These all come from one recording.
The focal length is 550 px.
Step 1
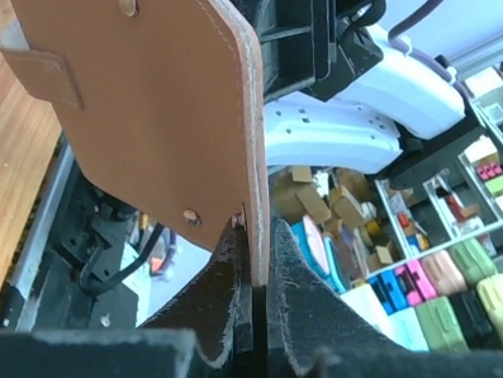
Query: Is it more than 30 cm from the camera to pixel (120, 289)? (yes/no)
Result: yes
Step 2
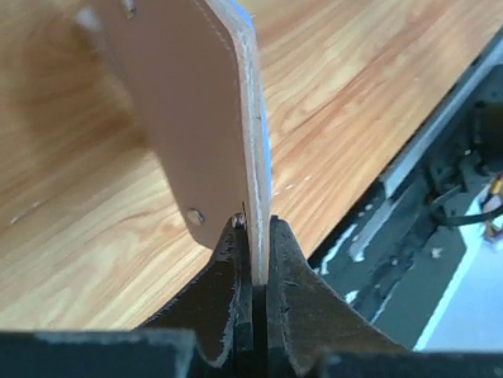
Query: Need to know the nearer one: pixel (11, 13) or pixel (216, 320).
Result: pixel (216, 320)
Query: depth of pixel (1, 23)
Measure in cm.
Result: 20.4 cm
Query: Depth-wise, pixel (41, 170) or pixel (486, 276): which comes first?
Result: pixel (41, 170)
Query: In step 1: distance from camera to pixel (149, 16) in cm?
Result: 13.3 cm
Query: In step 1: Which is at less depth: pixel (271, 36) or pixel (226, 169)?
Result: pixel (226, 169)
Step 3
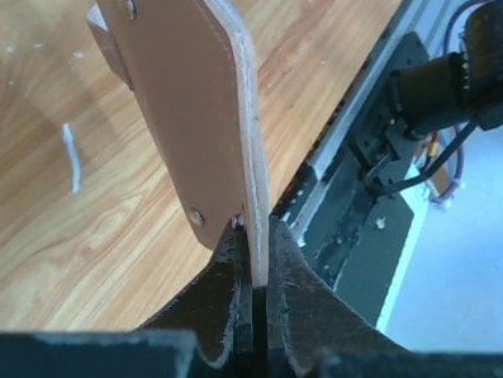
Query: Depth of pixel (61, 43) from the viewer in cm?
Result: 27.1 cm
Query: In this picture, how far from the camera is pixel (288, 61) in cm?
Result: 40.3 cm
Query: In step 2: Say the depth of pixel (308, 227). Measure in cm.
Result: 32.9 cm
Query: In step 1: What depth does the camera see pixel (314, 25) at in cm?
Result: 24.3 cm
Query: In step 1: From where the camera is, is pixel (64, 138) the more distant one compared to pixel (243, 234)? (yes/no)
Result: yes
